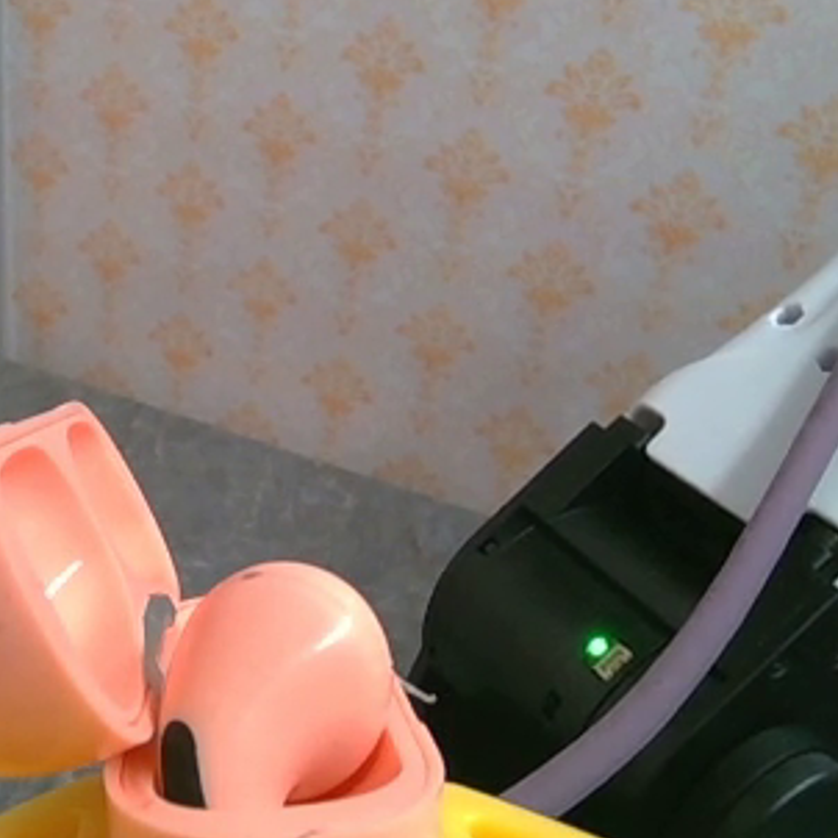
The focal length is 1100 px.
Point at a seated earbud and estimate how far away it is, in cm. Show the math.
Location: (281, 672)
Opposite edges: (165, 686), (395, 686)
Size in the image = 395 - 165 = 230 px
True size ≈ 1.5 cm
Depth = focal length · true size / size in the image = 1100 · 1.5 / 230 = 7.2 cm
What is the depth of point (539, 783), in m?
0.185
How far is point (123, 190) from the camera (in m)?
0.869
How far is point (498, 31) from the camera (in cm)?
69.5
